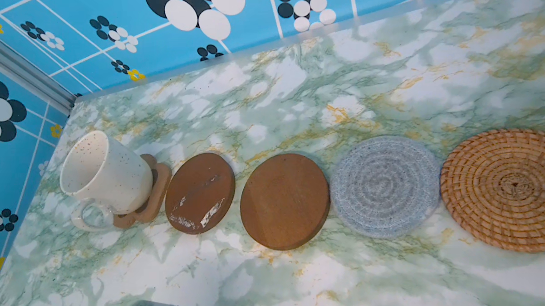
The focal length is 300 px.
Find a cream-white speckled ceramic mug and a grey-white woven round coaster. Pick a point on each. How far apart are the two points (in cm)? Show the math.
Cream-white speckled ceramic mug: at (106, 176), depth ~ 38.9 cm
Grey-white woven round coaster: at (385, 186), depth ~ 30.9 cm
Gap in the image plane ~ 32.1 cm
Depth gap = 38.9 - 30.9 = 8.0 cm
Distance = sqrt(gap in the image plane**2 + depth gap**2) = sqrt(32.1**2 + 8.0**2) = 33.1 cm
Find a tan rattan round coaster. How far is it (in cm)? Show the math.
Location: (521, 186)
Edge pixels: (521, 129), (521, 251)
Size in pixels = 251 - 129 = 122 px
Physical size ~ 10.4 cm
Distance from the camera = focal length * physical size / size in pixels = 300 * 10.4 / 122 = 25.6 cm
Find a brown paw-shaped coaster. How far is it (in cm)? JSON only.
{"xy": [143, 216], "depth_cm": 45.0}
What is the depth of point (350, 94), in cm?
38.1
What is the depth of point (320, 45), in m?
0.44
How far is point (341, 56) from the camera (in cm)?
41.1
